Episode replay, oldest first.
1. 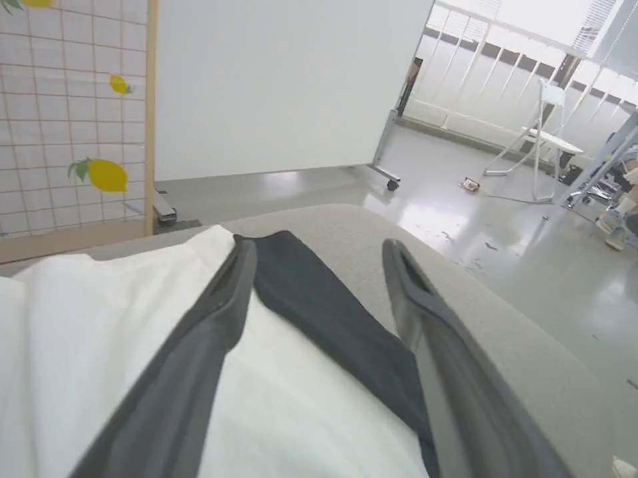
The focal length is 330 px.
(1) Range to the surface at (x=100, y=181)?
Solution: approx. 729 mm
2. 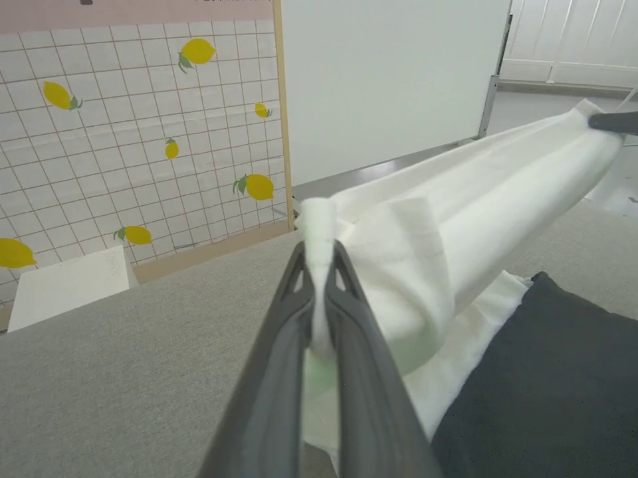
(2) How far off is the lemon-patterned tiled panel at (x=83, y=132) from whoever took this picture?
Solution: approx. 638 mm
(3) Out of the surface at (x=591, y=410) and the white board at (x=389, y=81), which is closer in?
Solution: the surface at (x=591, y=410)
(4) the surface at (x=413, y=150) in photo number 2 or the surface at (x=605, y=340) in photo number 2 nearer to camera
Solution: the surface at (x=605, y=340) in photo number 2
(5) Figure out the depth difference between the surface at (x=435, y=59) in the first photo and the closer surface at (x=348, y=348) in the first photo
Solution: approx. 2550 mm
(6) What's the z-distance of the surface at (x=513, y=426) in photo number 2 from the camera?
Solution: approx. 232 mm
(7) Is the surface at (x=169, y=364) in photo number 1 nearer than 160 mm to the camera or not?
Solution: yes
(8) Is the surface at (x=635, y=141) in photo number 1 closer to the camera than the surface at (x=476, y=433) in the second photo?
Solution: no
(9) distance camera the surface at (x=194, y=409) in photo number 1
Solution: approx. 68 mm
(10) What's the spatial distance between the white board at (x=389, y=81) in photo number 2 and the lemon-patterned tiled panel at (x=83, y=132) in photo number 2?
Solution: approx. 974 mm
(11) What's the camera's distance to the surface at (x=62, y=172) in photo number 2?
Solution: approx. 654 mm
